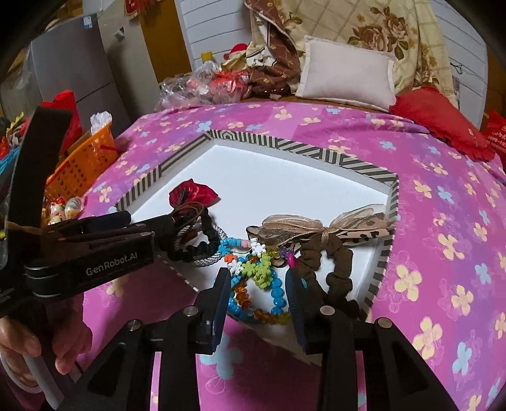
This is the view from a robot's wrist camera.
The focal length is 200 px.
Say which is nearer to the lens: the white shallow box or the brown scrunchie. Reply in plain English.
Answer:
Of the white shallow box and the brown scrunchie, nearest the camera position is the brown scrunchie.
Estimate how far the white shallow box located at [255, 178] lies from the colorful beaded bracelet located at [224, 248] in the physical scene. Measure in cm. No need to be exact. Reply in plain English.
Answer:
The colorful beaded bracelet located at [224, 248] and the white shallow box located at [255, 178] sit about 13 cm from each other.
